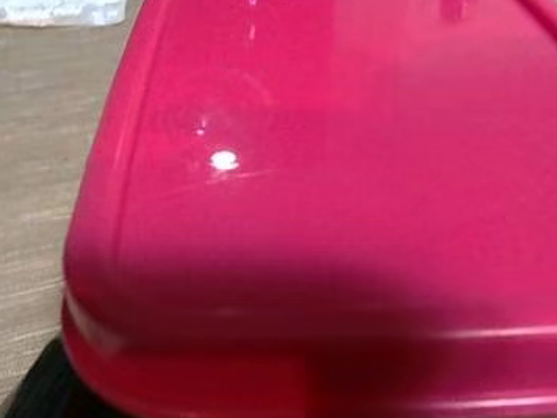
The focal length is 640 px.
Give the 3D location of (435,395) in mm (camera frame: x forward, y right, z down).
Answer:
(52, 13, 15)

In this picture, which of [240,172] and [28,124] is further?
[28,124]

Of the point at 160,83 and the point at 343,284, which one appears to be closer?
the point at 343,284

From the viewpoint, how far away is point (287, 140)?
69 mm

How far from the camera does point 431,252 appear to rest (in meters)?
0.056

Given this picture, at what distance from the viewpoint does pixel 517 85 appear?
7.6cm

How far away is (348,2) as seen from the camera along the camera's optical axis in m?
0.097

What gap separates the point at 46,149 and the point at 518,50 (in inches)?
5.83

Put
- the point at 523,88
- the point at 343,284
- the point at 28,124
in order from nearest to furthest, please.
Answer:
the point at 343,284 → the point at 523,88 → the point at 28,124

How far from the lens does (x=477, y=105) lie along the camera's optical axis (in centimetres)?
7.4

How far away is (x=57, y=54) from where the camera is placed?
0.243m

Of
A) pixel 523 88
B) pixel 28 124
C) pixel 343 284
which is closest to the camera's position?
pixel 343 284

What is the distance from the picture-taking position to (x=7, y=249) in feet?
0.514

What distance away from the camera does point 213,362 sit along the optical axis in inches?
2.04

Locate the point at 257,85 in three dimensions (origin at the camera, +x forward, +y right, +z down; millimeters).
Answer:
(78, -2, -15)

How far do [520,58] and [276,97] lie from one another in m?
0.032

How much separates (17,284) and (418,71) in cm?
10.7

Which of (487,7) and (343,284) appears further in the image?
(487,7)

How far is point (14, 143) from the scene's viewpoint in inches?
7.69

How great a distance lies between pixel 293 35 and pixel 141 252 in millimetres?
44

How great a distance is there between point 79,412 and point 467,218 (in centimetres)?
4.5

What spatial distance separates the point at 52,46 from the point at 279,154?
8.18 inches

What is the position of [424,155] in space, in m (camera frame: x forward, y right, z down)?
(0.067, 0.015, -0.006)
